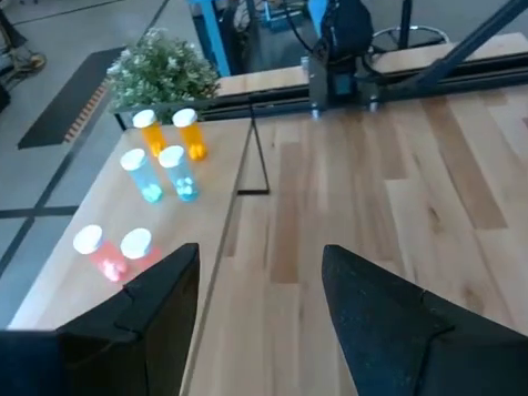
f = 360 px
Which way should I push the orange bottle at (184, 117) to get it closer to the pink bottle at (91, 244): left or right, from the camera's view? left
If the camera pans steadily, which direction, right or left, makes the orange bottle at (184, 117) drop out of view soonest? right
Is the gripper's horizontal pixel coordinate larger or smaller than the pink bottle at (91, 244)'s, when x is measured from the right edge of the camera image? smaller
